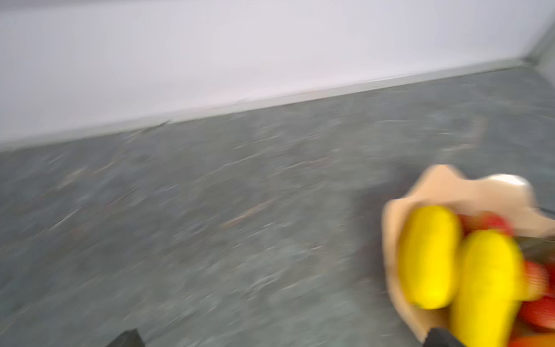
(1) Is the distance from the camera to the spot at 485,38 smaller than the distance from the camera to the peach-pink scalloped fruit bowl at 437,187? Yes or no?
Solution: No.
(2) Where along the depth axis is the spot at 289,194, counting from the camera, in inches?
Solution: Maybe 16.3 inches.
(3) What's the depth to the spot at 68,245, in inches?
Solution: Close to 14.2 inches.
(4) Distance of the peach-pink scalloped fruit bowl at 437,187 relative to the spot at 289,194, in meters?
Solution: Roughly 0.198 meters.
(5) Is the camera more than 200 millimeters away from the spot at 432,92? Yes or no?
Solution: Yes.
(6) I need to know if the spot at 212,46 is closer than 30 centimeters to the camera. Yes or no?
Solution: No.
